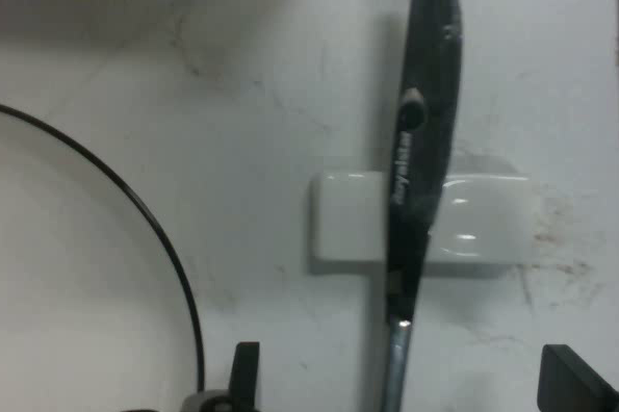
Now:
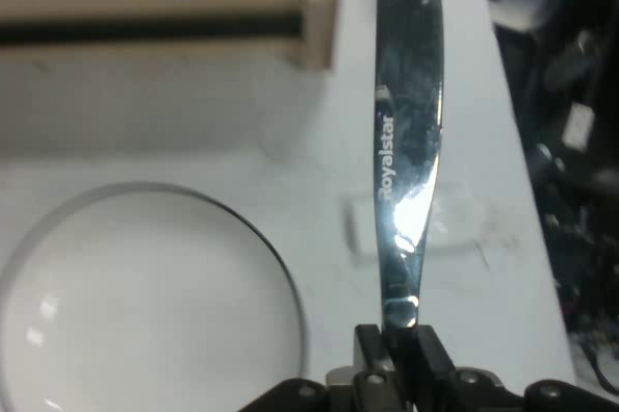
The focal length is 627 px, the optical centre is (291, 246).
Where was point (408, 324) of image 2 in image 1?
moved
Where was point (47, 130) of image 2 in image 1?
out of view
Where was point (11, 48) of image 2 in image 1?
out of view
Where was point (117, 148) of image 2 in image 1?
out of view
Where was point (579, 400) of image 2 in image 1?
on the gripper
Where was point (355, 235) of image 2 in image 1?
[320, 222]
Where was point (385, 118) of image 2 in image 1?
moved
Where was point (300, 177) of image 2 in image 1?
[241, 111]
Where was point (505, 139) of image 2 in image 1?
[598, 91]
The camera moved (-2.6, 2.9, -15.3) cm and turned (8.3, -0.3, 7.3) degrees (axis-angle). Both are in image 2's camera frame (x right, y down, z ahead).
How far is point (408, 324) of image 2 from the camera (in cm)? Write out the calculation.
Same point in image 1: it moved, so can't triangulate
Estimated depth: about 17.7 cm
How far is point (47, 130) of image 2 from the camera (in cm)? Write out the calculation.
Same point in image 1: out of view, so can't triangulate
Estimated depth: about 39.2 cm
